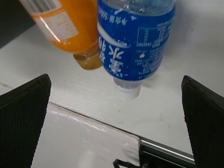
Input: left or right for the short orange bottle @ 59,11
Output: Left.
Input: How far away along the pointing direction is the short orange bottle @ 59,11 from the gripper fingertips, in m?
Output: 0.075 m.
